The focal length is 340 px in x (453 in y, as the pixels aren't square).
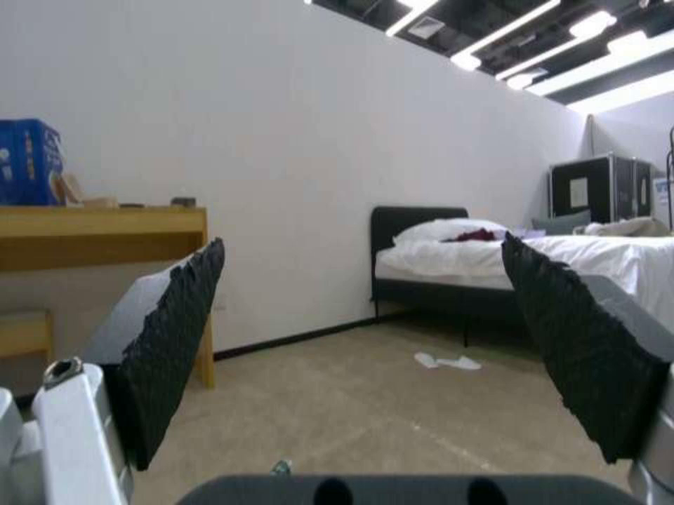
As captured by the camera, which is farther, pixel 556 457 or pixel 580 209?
pixel 580 209

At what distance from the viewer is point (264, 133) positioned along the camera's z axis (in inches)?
104.02

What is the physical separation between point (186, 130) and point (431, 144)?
8.115ft

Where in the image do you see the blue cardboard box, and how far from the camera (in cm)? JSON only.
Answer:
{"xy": [29, 162], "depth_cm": 156.6}

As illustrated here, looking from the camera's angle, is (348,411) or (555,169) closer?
(348,411)

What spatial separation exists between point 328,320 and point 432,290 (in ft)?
2.928

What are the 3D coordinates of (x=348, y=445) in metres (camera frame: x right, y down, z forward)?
(0.040, 0.570, 1.335)

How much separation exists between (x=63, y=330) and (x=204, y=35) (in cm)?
168.5

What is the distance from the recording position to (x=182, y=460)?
1310mm

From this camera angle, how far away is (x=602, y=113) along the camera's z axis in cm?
555.6

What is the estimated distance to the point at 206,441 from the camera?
1428 mm

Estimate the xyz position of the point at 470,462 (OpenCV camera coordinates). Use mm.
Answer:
(460, 551, 1184)

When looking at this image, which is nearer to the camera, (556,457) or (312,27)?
(556,457)

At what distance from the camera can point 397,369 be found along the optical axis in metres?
2.072

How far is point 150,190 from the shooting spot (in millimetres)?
2204

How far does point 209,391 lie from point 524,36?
7.481 meters

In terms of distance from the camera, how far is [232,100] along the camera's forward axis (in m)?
2.503

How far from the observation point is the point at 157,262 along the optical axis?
2.235 meters
